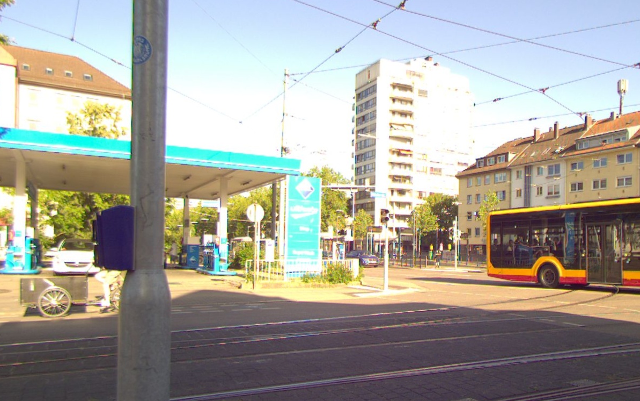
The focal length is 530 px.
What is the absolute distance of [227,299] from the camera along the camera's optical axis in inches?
577

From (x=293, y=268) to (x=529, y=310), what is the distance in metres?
10.3

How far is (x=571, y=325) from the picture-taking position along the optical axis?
356 inches

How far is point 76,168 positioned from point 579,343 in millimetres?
25057

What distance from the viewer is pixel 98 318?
10364 millimetres

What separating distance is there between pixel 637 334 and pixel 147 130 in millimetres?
8730

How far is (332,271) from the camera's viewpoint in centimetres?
1941

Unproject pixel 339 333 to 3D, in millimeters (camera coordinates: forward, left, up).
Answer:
(8002, -302, -1964)

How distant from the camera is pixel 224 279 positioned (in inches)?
804

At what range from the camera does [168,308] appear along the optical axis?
12.2 meters

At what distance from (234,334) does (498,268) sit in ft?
55.0

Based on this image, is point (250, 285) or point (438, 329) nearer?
point (438, 329)

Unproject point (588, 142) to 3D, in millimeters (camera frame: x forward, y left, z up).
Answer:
(67214, -35469, 7437)

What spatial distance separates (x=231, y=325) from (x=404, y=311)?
3644mm

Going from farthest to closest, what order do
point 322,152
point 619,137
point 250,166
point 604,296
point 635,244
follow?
1. point 619,137
2. point 322,152
3. point 250,166
4. point 635,244
5. point 604,296

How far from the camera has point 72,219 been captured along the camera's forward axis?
47.1m

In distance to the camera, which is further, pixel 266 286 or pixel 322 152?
pixel 322 152

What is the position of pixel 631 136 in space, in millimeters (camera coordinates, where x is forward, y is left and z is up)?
(61184, -37657, 7492)

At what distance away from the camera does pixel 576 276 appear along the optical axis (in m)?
18.9

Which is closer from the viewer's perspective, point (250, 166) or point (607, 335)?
point (607, 335)

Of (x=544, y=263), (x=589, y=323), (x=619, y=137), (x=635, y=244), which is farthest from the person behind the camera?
(x=619, y=137)

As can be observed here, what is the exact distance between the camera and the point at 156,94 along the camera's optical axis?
182cm

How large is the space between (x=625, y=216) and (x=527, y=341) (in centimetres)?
1304
